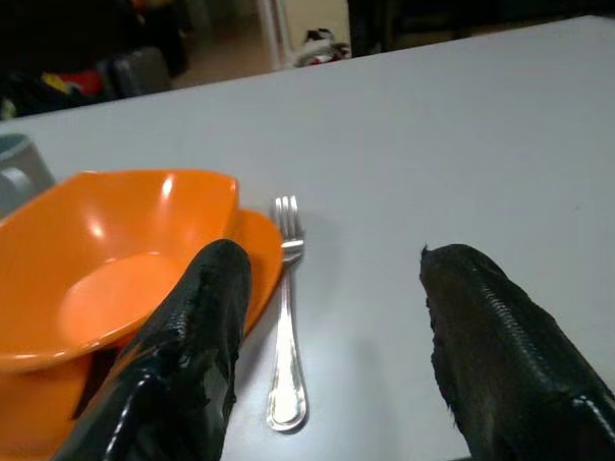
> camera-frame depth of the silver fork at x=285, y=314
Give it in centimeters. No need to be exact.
26 cm
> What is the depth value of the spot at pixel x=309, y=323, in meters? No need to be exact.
0.25 m
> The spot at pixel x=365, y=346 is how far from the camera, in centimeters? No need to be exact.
23 cm
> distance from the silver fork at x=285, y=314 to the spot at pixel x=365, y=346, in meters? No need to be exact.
0.05 m
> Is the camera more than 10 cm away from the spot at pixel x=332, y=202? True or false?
true
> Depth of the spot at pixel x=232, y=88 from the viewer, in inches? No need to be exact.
29 in
